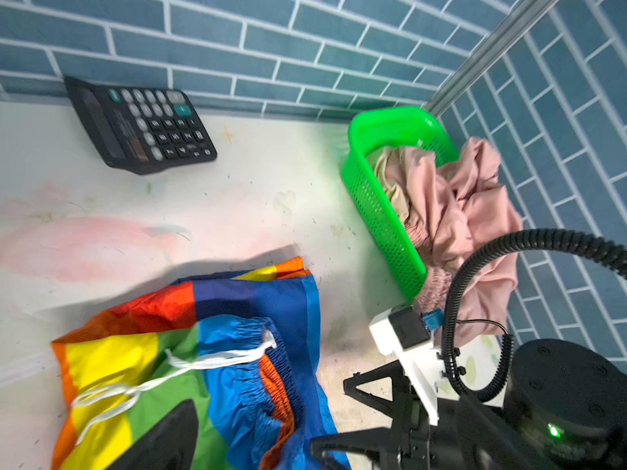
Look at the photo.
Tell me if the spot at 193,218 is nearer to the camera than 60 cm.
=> Yep
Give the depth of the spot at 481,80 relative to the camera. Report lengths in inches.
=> I'd say 23.1 in.
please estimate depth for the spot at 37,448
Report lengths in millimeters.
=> Around 241 mm.
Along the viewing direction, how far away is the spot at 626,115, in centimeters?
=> The depth is 41.3 cm.
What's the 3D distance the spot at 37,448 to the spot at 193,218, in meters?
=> Somewhere around 0.261 m.
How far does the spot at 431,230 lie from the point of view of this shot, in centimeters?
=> 46.0 cm or so.
